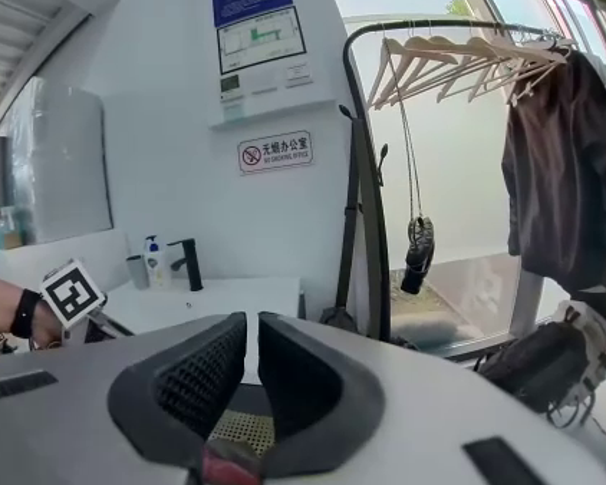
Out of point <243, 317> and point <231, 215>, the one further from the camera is point <231, 215>.
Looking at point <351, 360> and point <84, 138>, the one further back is point <84, 138>.
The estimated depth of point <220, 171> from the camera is 69.0 cm.
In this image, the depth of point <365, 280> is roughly 70.0 cm.
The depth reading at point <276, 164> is 67.4 cm.
